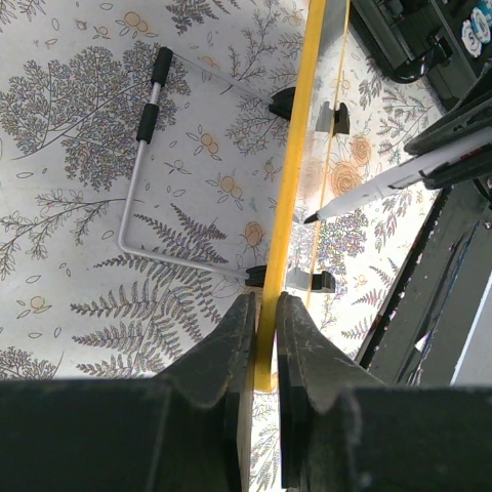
What distance along the pointing axis separates the jaws from the marker near 401,176 in mm? Answer: 57
From the wrist camera view, is the marker near 401,176 on the gripper's left side? Return a boolean. Answer: false
